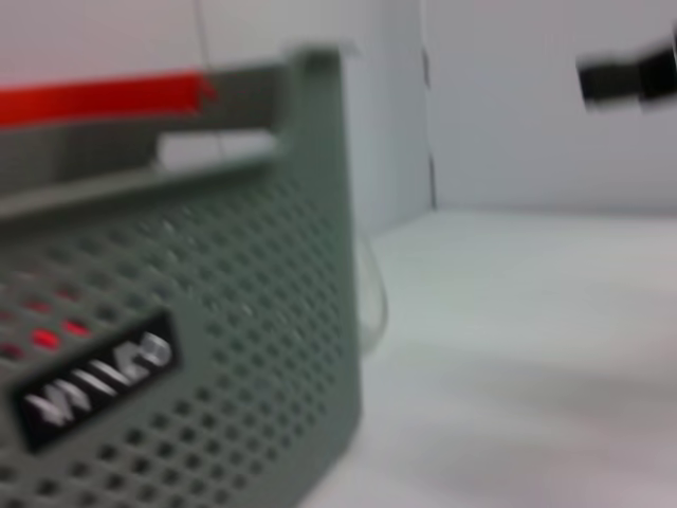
**What is the depth value of pixel [83, 350]?**
About 7 inches

**Camera-to-pixel [456, 350] range?**
About 18 inches

**How much deeper does pixel [268, 35] sit in the image than pixel [511, 336]?**
About 6 inches

**Pixel [556, 140]: more than 59 inches from the lens or not? True or false?**
False

